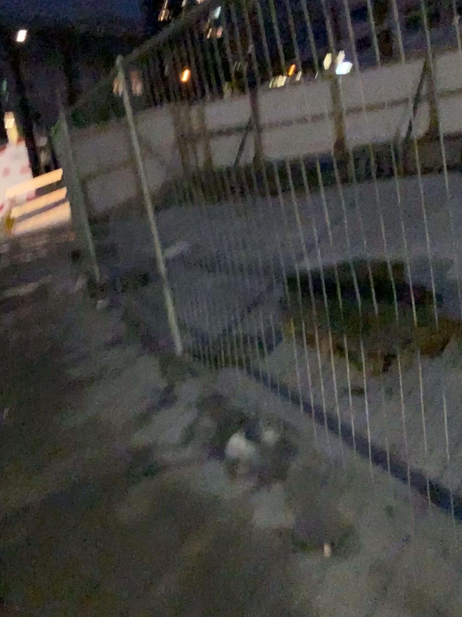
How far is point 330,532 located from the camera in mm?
2654

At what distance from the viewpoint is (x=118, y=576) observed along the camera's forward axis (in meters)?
2.63

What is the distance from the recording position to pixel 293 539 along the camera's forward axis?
2.66 m

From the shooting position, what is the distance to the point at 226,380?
375cm

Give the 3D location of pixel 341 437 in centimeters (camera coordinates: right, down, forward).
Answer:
(40, 48, 264)

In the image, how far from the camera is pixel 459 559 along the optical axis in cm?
225

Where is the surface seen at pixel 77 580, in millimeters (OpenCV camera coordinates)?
(-576, 1020, 2661)

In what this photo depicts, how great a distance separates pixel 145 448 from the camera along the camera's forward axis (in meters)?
3.82

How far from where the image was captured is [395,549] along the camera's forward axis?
2.45 m

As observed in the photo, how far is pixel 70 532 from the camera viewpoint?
304 centimetres

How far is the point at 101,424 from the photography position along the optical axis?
169 inches

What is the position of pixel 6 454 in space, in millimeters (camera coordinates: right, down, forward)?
(-1290, 842, 4078)
